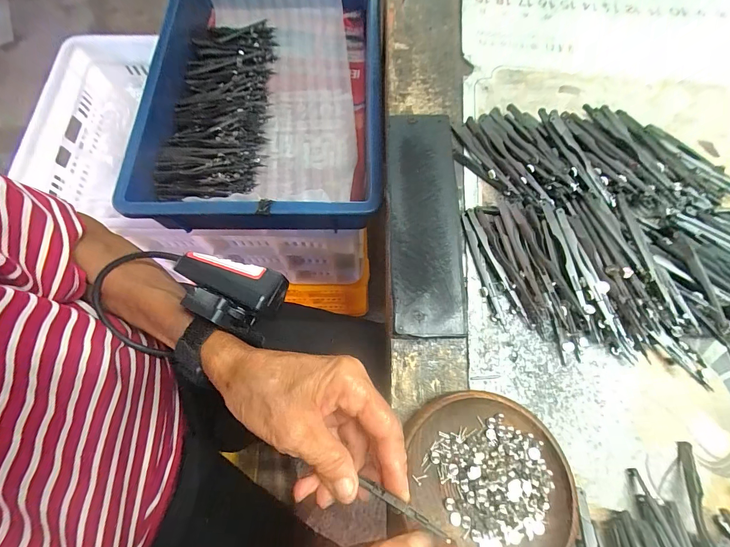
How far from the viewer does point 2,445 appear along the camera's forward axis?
0.177 meters

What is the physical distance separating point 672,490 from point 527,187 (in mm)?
246

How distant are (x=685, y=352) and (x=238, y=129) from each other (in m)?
0.489

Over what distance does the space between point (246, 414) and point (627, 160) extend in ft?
1.163

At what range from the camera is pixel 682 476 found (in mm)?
241

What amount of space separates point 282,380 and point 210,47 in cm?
49.3

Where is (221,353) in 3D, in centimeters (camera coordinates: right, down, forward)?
(-8.7, 4.8, 20.3)

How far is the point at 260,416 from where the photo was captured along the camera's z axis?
0.183 metres

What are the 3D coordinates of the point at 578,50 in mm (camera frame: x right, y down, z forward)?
(231, -242, 367)

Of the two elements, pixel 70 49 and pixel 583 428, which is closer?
pixel 583 428

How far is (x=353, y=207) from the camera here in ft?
1.145

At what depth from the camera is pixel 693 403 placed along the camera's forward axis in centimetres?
25.7

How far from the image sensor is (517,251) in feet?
0.925

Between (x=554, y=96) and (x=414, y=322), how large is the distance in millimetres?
287

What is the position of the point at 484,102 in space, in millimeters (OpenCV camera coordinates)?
(121, -173, 343)

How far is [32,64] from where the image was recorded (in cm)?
105.9

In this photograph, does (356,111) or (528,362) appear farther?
(356,111)

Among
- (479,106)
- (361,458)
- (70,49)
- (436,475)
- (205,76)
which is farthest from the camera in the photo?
(70,49)

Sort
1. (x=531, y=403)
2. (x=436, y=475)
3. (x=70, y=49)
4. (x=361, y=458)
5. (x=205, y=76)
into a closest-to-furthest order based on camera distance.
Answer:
(x=361, y=458)
(x=436, y=475)
(x=531, y=403)
(x=205, y=76)
(x=70, y=49)

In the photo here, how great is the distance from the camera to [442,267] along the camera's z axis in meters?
0.279

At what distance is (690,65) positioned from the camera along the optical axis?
370mm

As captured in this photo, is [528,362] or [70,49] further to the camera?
[70,49]

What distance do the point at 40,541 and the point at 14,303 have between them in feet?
0.433
